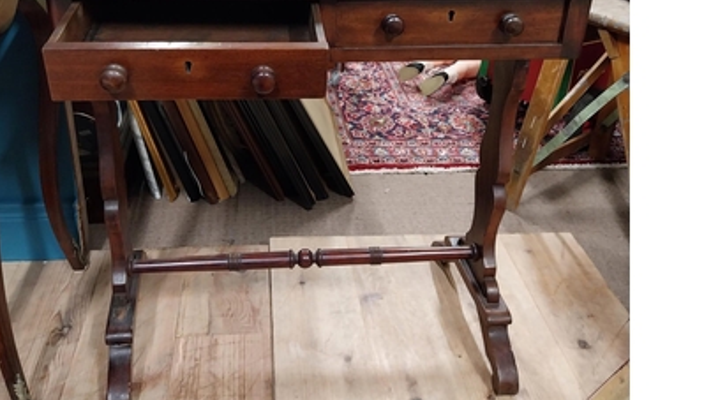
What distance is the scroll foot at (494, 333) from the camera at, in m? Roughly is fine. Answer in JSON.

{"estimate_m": 1.4}

